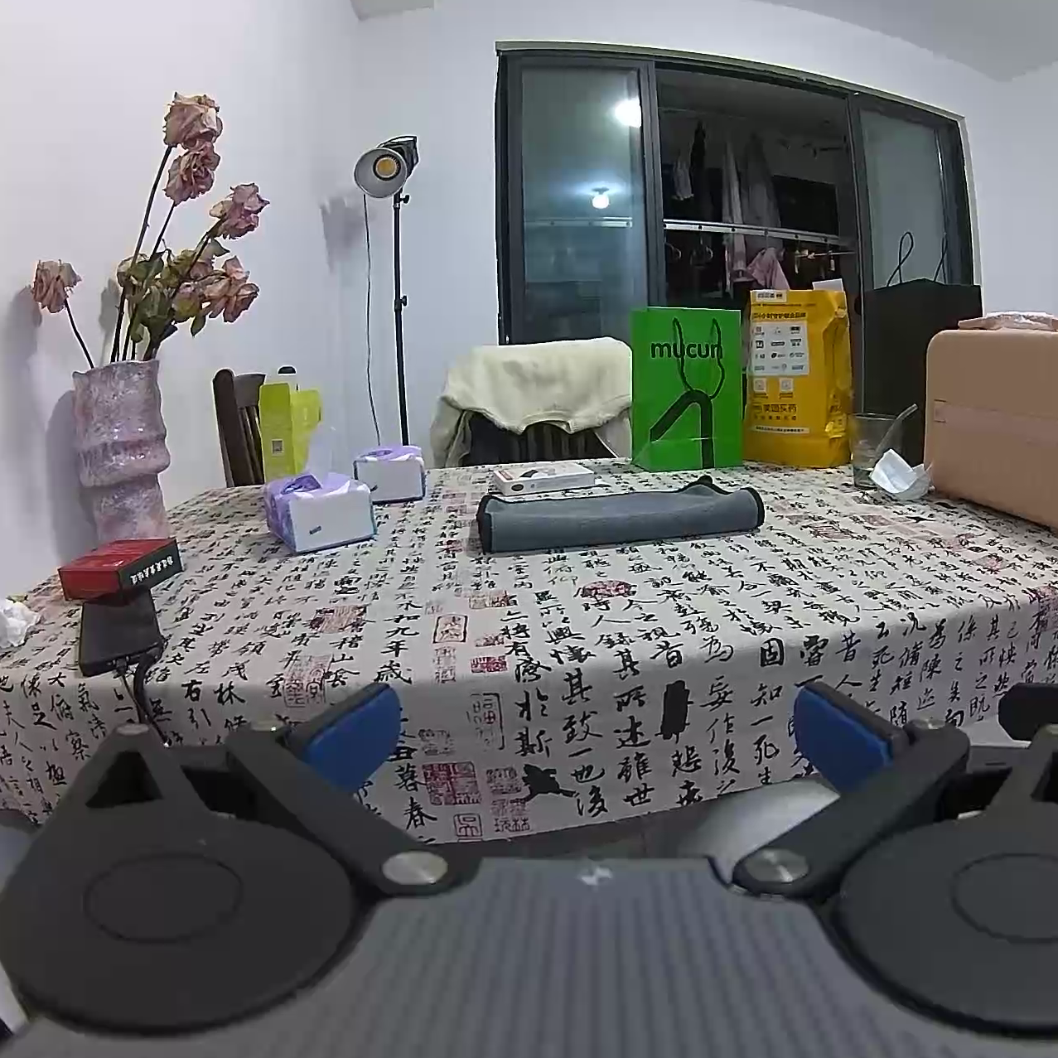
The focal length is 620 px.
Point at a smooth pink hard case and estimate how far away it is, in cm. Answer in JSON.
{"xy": [1033, 427], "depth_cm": 58.6}
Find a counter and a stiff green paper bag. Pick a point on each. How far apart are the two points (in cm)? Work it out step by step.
Counter: at (685, 630), depth ≈ 41.1 cm
Stiff green paper bag: at (687, 388), depth ≈ 98.1 cm
Offset across the image ≈ 31.5 cm
Depth offset = 98.1 − 41.1 = 57.0 cm
Total distance = √(offset across the image² + depth offset²) = √(31.5² + 57.0²) = 65.1 cm
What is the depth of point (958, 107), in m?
2.23
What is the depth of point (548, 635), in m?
0.41
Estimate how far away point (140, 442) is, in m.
0.60
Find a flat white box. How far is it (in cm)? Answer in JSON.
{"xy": [544, 479], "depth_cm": 86.2}
